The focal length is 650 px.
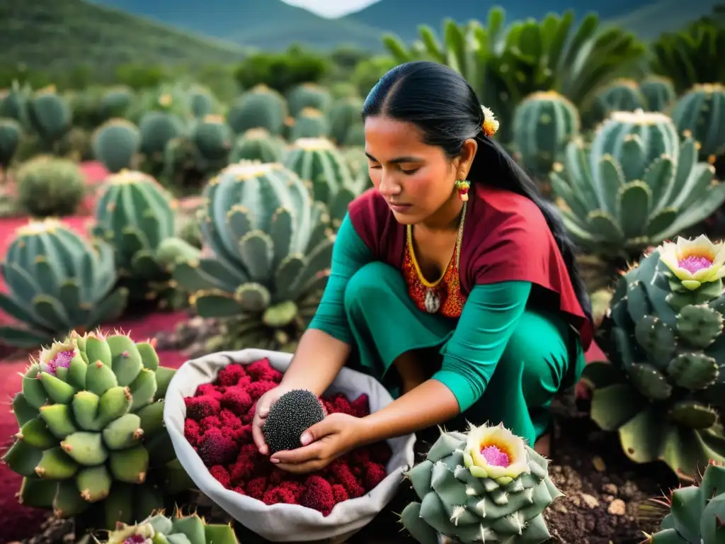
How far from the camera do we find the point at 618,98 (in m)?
4.83

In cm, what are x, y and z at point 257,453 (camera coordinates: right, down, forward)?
(-25, 44, 156)

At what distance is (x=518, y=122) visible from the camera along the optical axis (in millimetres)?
4066

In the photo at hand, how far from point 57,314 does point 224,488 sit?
174cm

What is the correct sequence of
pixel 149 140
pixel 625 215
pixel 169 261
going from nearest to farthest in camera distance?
1. pixel 625 215
2. pixel 169 261
3. pixel 149 140

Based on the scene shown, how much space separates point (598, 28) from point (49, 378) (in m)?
5.67

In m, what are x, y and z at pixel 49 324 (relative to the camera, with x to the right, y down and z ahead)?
(-1.38, 0.23, 2.84)

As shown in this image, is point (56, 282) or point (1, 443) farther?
point (56, 282)

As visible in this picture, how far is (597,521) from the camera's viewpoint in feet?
5.53

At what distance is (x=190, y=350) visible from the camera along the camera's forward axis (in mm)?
2791

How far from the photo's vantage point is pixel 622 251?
266 centimetres

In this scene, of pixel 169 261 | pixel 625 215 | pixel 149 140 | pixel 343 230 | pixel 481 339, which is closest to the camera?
pixel 481 339

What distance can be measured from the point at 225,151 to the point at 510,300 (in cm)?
420

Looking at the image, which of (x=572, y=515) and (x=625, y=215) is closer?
(x=572, y=515)

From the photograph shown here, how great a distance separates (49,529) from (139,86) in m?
9.94

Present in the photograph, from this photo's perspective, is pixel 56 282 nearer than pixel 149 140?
Yes

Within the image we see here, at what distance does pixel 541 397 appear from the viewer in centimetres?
172

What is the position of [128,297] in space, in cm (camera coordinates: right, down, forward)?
(-120, 13, 332)

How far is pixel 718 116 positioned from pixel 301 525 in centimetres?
329

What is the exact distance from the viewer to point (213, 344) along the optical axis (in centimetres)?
258

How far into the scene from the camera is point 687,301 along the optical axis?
1.67 meters

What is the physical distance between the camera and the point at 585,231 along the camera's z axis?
2744 millimetres

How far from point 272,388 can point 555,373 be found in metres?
0.76
